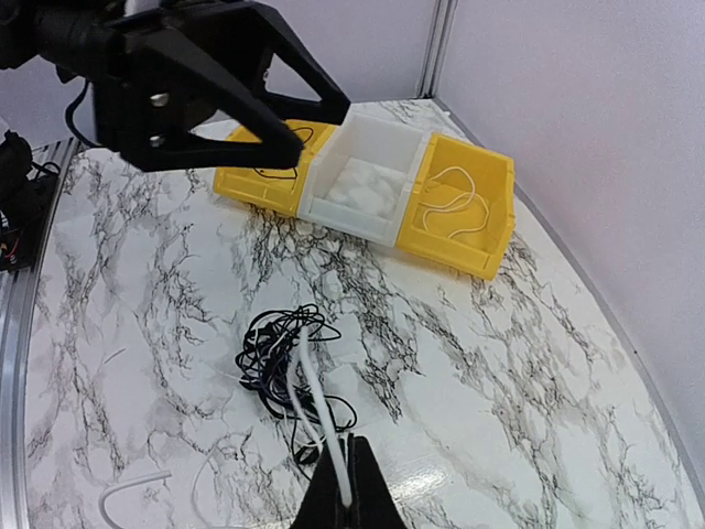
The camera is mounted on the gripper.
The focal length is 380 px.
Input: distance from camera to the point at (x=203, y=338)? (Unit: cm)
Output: Approximately 37 cm.
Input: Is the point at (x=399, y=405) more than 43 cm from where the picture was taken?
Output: Nope.
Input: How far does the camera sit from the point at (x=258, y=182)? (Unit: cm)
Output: Approximately 45 cm.
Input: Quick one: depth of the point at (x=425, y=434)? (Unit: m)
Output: Approximately 0.32 m.
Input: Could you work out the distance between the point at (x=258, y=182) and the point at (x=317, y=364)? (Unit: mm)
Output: Approximately 232 mm.
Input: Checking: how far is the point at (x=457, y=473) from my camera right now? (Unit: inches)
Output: Approximately 12 in.
